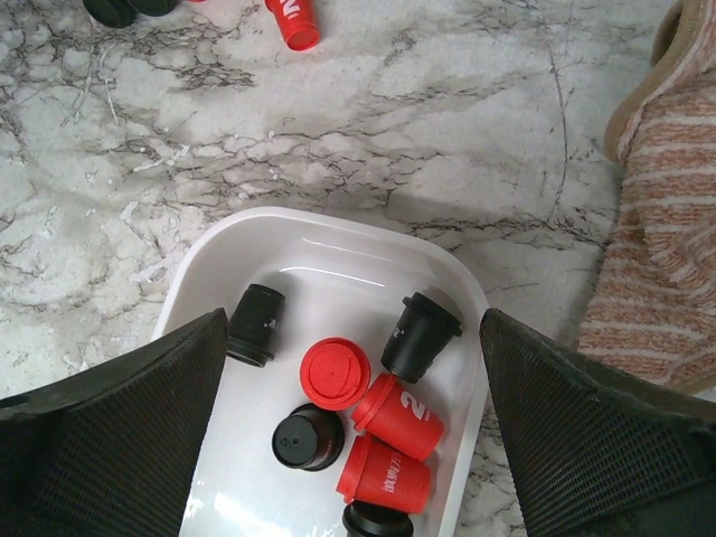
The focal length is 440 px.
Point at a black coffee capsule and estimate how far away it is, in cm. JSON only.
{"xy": [426, 329], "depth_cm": 22.5}
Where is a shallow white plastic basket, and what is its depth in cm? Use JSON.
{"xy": [344, 274], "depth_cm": 27.0}
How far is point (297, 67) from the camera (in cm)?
31.7
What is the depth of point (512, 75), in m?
0.28
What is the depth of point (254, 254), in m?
0.26
